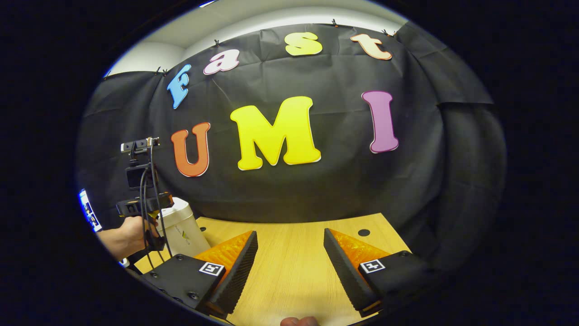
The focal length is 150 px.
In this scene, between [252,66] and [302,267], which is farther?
[252,66]

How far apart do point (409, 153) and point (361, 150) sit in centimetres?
28.4

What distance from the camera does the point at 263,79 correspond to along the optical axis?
54.3 cm

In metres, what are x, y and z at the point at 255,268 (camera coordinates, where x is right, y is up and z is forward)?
(-0.128, -0.418, 0.392)

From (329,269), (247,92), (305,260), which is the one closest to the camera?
(329,269)

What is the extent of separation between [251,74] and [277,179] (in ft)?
1.937

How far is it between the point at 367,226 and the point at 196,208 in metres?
0.951

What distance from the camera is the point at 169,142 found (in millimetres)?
631

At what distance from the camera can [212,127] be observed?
0.606 m

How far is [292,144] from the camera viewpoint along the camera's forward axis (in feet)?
1.862

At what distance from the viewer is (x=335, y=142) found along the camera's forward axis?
548 millimetres

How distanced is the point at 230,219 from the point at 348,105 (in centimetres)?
88.4

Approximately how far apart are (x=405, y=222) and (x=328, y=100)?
902 millimetres

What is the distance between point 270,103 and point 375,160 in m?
0.525

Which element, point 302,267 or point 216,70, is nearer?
point 302,267

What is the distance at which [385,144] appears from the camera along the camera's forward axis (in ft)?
1.713

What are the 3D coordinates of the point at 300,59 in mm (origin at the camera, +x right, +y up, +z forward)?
(45, 593, 509)

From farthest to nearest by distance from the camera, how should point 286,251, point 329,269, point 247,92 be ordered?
point 247,92, point 286,251, point 329,269

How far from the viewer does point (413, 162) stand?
0.531 m

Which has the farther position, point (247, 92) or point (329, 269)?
point (247, 92)

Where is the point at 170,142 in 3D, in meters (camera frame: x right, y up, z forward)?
(-0.719, 0.167, 0.630)

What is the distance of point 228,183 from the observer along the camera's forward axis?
25.73 inches

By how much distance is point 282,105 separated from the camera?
54.4cm
